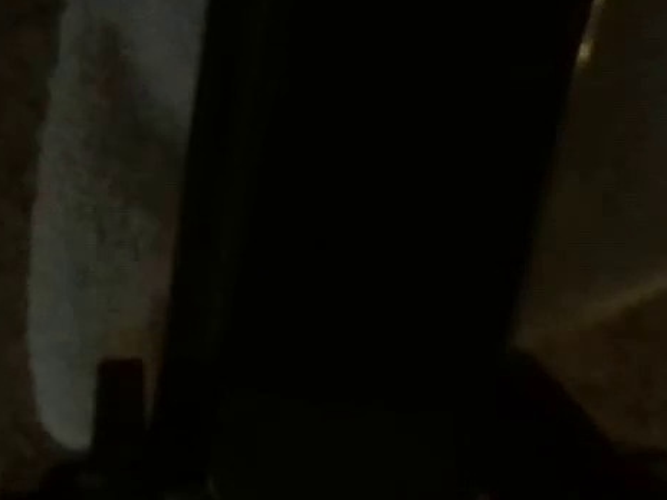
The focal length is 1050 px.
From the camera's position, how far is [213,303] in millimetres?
151

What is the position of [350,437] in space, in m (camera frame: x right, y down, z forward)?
(0.002, 0.028, 0.161)

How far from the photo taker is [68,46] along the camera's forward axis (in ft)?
0.537

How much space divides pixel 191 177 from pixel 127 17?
0.029m

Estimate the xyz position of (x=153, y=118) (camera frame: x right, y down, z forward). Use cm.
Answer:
(-2.8, -2.1, 16.3)

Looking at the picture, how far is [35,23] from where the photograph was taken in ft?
0.559

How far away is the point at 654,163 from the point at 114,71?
8.1 centimetres

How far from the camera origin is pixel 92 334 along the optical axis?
0.553 ft

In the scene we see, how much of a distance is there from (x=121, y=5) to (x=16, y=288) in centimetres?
5.4

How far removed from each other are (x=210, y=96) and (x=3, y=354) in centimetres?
6.7

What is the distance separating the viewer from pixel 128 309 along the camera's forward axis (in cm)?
16.9

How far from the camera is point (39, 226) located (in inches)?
6.43

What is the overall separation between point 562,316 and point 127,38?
0.082 meters

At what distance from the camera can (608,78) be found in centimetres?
16.2

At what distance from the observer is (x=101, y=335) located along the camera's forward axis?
0.554ft

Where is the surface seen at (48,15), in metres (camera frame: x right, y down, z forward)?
(-0.047, -0.039, 0.171)

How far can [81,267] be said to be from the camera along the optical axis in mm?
165

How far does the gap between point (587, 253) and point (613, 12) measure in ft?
0.119
